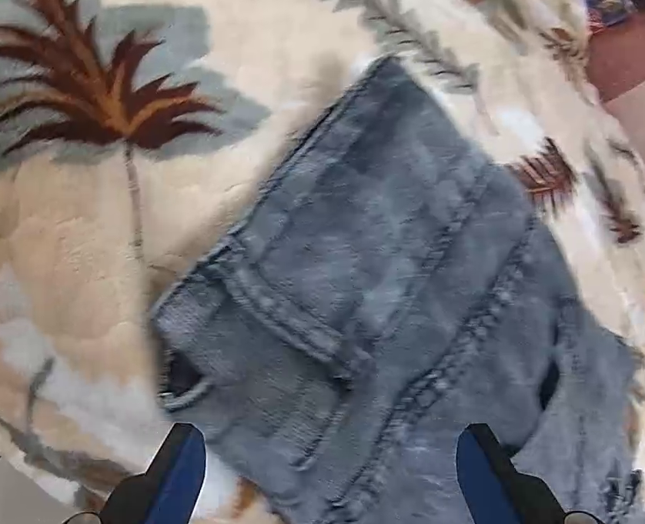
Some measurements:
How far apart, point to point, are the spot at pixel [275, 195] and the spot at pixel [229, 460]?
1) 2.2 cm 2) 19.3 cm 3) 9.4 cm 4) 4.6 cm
3
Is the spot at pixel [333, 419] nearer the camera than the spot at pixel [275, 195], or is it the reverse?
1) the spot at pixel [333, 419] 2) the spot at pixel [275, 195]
1
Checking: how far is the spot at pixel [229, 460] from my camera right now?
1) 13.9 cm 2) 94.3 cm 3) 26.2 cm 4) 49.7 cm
1
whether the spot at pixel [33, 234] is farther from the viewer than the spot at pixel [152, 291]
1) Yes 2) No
2
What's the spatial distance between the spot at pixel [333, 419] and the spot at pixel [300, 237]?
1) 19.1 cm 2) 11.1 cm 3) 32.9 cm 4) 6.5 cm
4
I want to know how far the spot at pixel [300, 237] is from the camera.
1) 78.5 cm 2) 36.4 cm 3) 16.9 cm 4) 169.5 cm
3
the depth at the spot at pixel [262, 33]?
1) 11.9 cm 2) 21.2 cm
2
